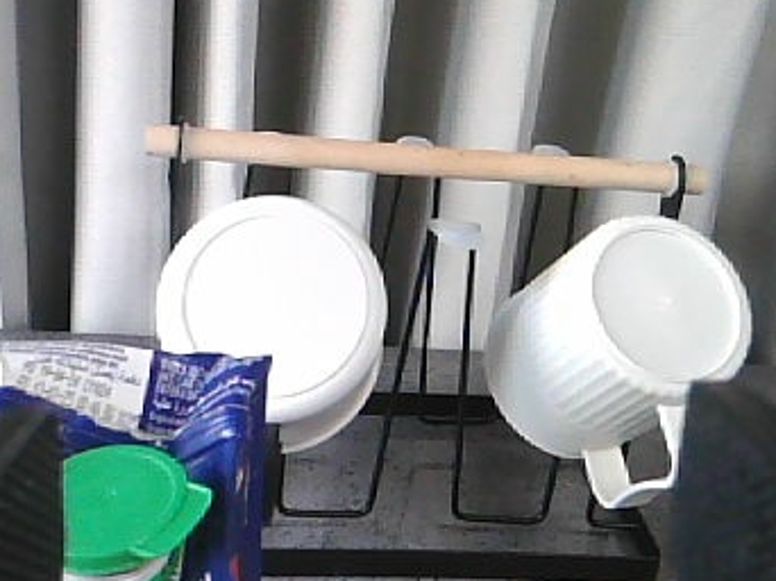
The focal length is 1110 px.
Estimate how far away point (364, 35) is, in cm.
58.8
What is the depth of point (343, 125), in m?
0.61
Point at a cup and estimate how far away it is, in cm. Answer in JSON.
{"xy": [600, 348], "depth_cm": 42.1}
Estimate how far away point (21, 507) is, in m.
0.10
